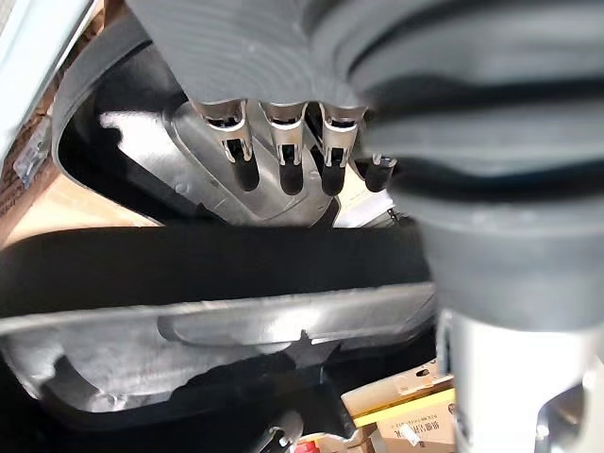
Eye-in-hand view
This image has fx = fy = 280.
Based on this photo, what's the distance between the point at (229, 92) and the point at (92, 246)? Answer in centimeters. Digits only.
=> 8.6
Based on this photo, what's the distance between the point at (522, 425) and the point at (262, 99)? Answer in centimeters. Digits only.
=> 10.4
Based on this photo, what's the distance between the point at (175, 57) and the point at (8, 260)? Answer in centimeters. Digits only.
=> 9.7
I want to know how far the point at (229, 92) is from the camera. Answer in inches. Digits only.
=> 3.3
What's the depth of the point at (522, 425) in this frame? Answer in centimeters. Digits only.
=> 6.2
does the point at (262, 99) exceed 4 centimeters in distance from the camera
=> yes
